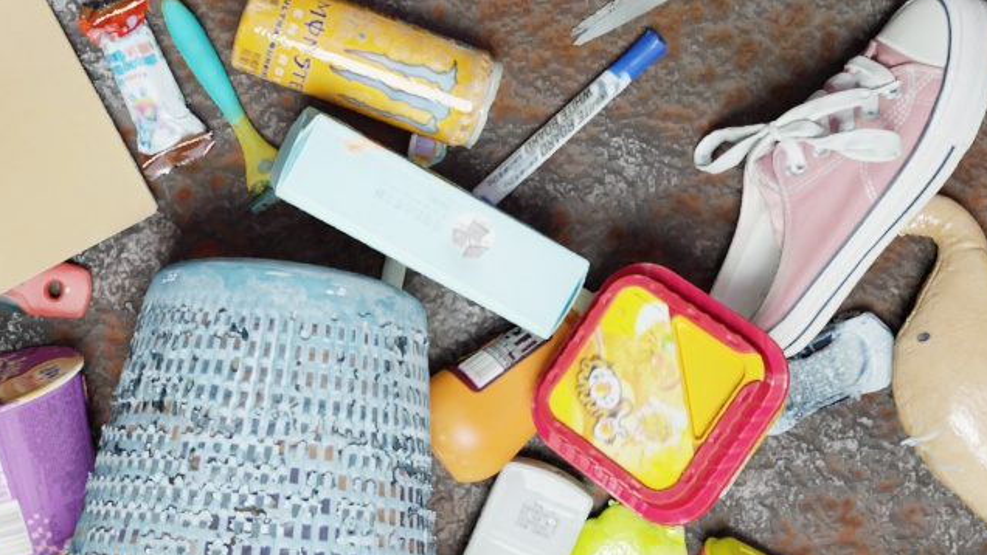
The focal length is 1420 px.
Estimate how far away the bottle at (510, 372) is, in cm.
82.4
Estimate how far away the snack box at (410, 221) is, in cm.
78.3
